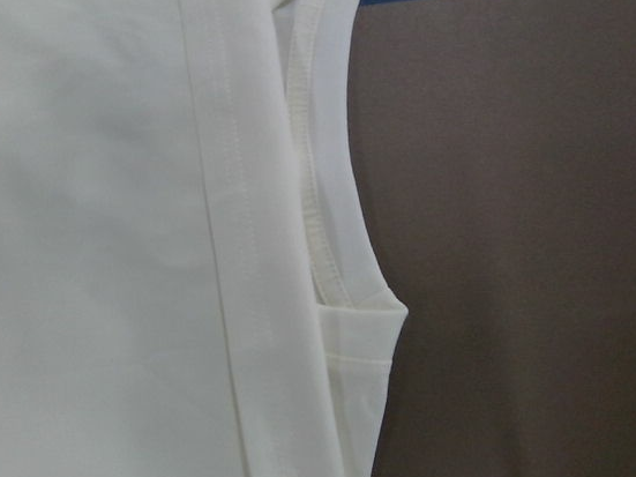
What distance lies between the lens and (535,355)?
8.89 inches

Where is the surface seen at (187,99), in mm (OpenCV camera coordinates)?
(-61, -64, 247)

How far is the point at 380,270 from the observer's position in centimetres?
23.4

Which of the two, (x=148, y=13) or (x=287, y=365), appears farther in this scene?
(x=148, y=13)

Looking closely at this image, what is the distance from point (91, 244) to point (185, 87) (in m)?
0.084

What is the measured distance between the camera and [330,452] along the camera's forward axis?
21.8 cm

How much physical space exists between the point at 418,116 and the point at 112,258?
0.153 meters

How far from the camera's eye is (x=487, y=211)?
0.777ft

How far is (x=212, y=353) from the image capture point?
229mm

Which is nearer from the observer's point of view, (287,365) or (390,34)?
(287,365)

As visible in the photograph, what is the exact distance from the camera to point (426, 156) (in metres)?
0.242

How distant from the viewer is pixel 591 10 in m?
0.251

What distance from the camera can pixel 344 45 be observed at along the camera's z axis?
0.820 ft

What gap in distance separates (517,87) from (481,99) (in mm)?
17

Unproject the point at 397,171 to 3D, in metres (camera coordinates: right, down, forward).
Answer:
(0.036, -0.030, 0.241)

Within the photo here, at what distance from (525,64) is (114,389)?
0.234 metres

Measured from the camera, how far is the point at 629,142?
240 millimetres

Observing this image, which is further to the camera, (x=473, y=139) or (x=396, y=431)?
(x=473, y=139)

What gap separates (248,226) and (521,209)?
11.9 centimetres

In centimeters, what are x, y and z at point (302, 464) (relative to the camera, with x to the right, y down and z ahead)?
(-0.6, 9.3, 21.8)

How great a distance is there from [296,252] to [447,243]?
6.6cm
